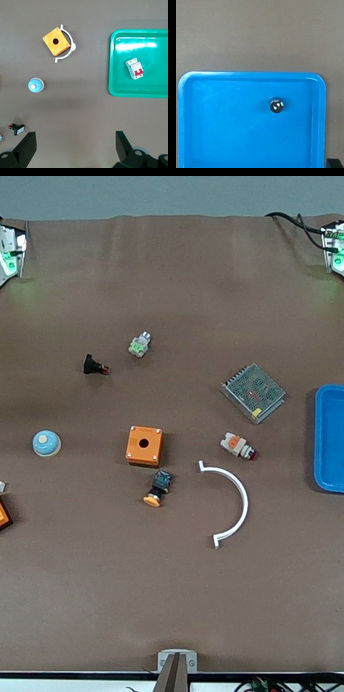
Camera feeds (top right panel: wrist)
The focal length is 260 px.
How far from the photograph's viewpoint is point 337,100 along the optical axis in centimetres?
62.2

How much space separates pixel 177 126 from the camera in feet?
2.087

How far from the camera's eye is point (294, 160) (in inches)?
24.86

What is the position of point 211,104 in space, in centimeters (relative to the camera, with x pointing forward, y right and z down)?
(62.7, -11.5, 4.9)

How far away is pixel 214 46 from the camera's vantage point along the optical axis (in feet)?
2.035

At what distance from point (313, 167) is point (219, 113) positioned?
254 mm

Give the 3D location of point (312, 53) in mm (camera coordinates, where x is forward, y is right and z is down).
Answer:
(616, 124, -71)

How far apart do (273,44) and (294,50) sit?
0.051m

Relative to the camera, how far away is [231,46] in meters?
0.619

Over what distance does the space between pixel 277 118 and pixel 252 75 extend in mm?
121

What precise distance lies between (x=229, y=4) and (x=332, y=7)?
24.4cm

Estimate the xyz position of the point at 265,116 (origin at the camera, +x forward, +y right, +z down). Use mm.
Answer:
(626, 14, 76)

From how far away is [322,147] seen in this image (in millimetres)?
602

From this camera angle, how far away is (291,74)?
0.588 meters

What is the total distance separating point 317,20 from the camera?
0.610 meters

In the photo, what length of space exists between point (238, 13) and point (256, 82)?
168 mm

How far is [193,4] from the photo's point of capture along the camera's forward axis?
0.615 m

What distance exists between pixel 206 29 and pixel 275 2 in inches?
6.82
